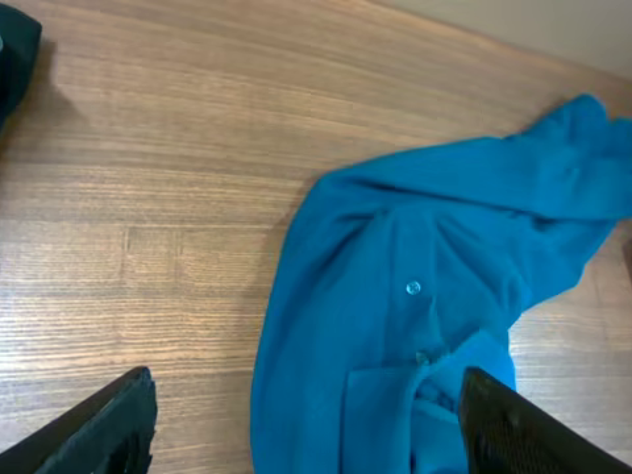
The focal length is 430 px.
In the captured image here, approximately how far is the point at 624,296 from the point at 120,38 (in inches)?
22.74

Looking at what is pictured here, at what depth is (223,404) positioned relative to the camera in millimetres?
290

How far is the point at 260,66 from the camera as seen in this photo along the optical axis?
0.388 meters

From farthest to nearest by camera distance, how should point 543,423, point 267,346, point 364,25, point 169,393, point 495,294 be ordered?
point 364,25, point 495,294, point 267,346, point 169,393, point 543,423

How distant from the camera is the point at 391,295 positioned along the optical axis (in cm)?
33.3

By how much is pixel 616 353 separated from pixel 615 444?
3.60 inches

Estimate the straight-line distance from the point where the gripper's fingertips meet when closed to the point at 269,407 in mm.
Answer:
211

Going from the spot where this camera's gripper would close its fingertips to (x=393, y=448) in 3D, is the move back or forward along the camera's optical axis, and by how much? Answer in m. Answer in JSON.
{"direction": "forward", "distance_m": 0.182}

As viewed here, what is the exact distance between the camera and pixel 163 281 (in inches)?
11.81

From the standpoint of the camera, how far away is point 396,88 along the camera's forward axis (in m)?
0.446

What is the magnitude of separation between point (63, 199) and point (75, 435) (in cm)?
27.1

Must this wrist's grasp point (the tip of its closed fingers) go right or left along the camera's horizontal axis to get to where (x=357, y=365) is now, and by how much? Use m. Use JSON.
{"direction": "right", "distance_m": 0.031}

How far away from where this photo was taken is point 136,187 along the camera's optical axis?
0.313m

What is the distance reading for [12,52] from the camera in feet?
0.937

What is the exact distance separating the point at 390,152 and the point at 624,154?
347 millimetres

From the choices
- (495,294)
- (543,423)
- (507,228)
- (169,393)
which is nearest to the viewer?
(543,423)

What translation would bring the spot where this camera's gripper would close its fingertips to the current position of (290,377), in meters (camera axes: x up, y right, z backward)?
(-0.063, -0.016, -0.200)

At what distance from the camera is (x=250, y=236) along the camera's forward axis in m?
0.335

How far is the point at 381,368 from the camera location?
0.307m

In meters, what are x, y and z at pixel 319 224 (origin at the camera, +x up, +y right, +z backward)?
(0.010, 0.003, -0.342)

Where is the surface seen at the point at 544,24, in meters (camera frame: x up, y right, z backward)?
(0.261, 0.280, -0.523)

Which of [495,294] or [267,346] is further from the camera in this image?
[495,294]

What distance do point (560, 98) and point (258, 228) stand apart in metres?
0.457

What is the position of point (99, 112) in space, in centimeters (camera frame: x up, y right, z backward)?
(9.4, -16.3, -31.9)

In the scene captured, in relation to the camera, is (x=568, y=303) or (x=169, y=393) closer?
(x=169, y=393)

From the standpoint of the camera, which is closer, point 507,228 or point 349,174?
point 349,174

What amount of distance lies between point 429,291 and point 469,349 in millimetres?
55
